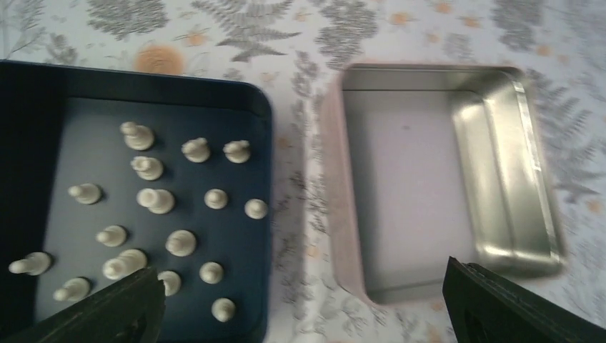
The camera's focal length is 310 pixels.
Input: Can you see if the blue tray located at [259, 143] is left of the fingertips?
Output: yes
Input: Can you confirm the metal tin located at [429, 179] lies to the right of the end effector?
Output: yes
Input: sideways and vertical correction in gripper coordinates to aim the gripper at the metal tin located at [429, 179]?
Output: Go 11.3 centimeters right and 5.9 centimeters down.
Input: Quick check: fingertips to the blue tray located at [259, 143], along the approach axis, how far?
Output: Roughly 17.6 centimeters ahead of the tips.
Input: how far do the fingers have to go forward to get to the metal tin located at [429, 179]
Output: That'd be 19.5 centimeters.
